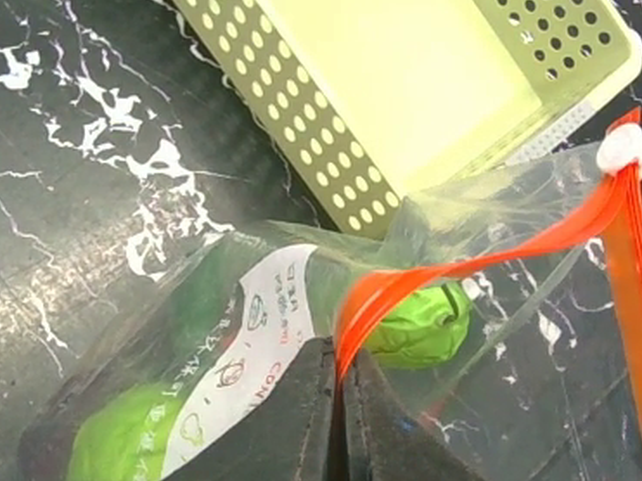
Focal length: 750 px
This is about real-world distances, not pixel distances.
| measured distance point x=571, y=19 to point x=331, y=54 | 15 centimetres |
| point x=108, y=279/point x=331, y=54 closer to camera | Point x=108, y=279 |
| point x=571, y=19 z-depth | 47 centimetres |
